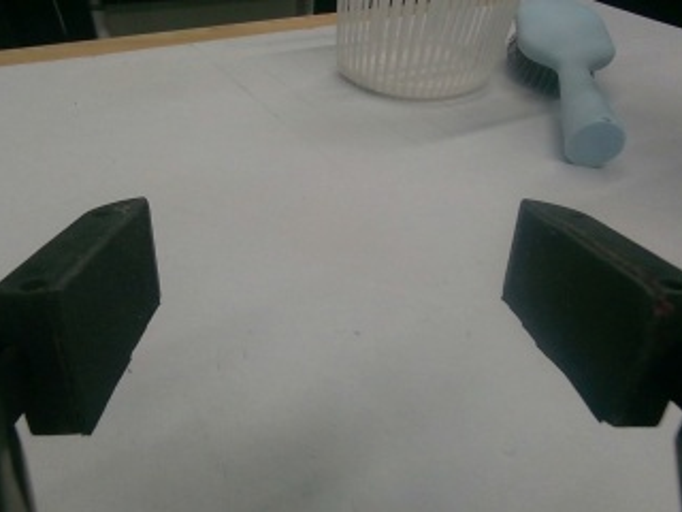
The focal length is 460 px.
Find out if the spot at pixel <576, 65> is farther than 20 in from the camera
Nope.
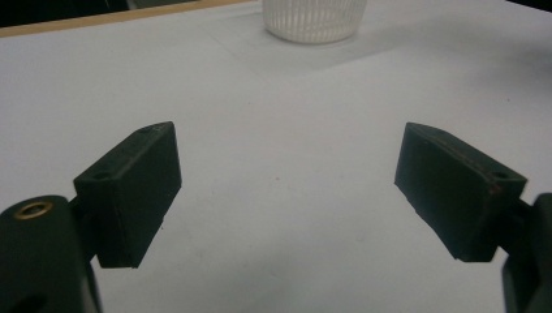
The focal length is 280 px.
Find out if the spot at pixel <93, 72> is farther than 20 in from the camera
Nope.
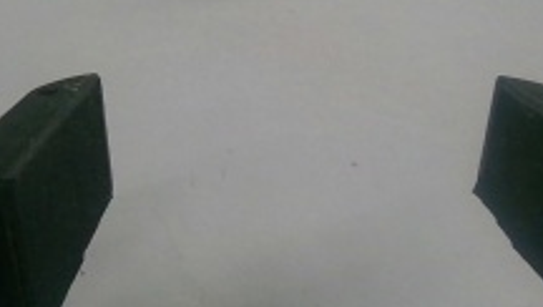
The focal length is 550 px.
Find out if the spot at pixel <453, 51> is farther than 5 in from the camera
Yep.
